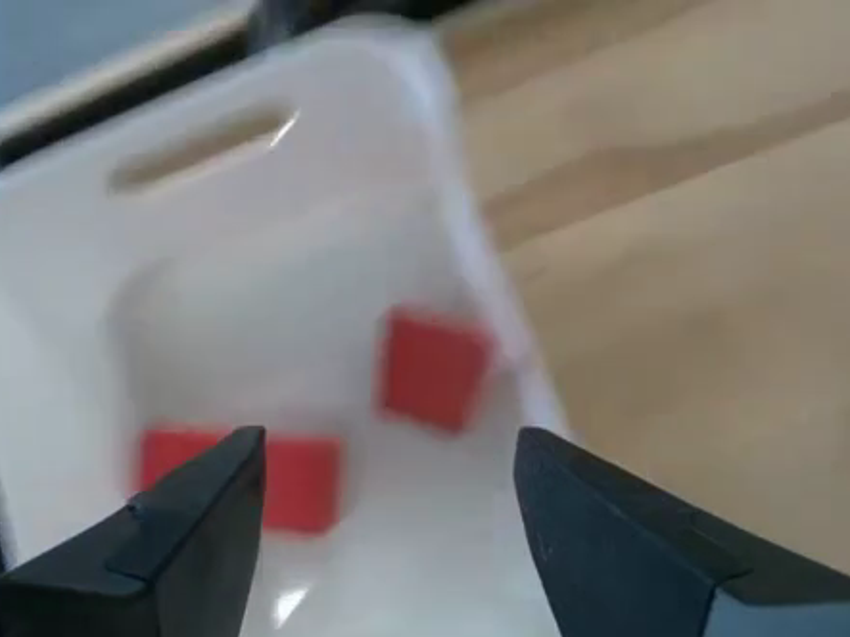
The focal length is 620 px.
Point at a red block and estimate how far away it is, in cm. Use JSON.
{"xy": [436, 348], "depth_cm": 17.9}
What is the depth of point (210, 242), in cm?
24.4
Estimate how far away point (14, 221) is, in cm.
17.9
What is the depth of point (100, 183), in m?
0.184
